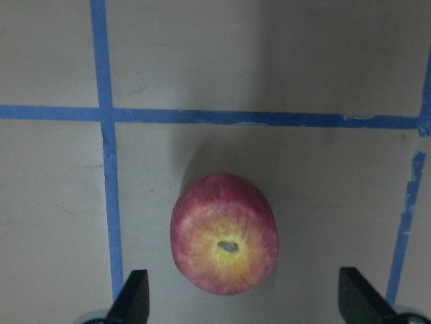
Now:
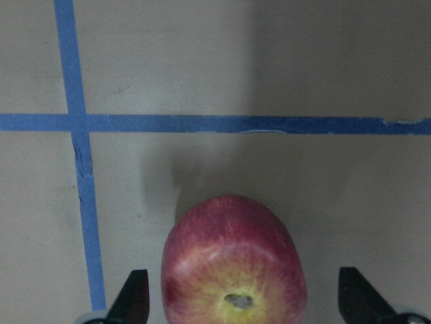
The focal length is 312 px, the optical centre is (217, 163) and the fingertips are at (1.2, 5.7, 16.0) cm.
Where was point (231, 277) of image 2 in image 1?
[223, 228]
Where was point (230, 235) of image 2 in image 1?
[222, 197]
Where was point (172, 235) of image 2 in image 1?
[178, 202]
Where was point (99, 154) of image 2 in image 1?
[122, 140]
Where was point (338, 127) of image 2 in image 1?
[308, 121]
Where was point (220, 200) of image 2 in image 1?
[216, 175]
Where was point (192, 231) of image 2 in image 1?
[194, 196]
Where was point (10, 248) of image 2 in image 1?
[46, 215]
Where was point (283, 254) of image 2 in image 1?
[261, 212]
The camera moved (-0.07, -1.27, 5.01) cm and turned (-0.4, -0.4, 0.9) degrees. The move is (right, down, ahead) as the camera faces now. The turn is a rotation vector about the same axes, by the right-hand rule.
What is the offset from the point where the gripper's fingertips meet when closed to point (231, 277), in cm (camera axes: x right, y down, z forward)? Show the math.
Match in image 1: (223, 228)
Lens distortion: small
Corrected for the turn = (223, 228) rotated by (0.4, 0.4, -0.9) degrees = (226, 226)
Disparity in y = 226 − 277 = -51 px
Pixels from centre = 226 − 163 = 63 px
Depth = (focal length × move down − pixels from centre × move ahead) / disparity = (312 × (-1.27) − 63 × 5.01) / (-51) = (-396.24 − 315.63) / (-51) = -711.87 / (-51) = 14.0 cm
Right of the camera = (x − centre x) × depth / focal length = (231 − 217) × 14.0 / 312 = 0.6 cm
Down from the camera = (y − centre y) × depth / focal length = (277 − 163) × 14.0 / 312 = 5.1 cm
Offset = (right, down, depth) − fingertips = (0.6, 5.1, 14.0) − (1.2, 5.7, 16.0) = (-0.6, -0.6, -2.0) cm
Would closing now pinch that exact spot? yes
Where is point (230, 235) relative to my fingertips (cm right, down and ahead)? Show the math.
Match in image 1: (222, 197)
Lens distortion: small
Corrected for the turn = (222, 197) rotated by (0.4, 0.4, -0.9) degrees = (225, 195)
Disparity in y = 195 − 235 = -40 px
Pixels from centre = 195 − 163 = 32 px
Depth = (focal length × move down − pixels from centre × move ahead) / disparity = (312 × (-1.27) − 32 × 5.01) / (-40) = (-396.24 − 160.32) / (-40) = -556.56 / (-40) = 13.9 cm
Right of the camera = (x − centre x) × depth / focal length = (230 − 217) × 13.9 / 312 = 0.6 cm
Down from the camera = (y − centre y) × depth / focal length = (235 − 163) × 13.9 / 312 = 3.2 cm
Offset = (right, down, depth) − fingertips = (0.6, 3.2, 13.9) − (1.2, 5.7, 16.0) = (-0.6, -2.5, -2.1) cm
Would closing now pinch that exact spot? no
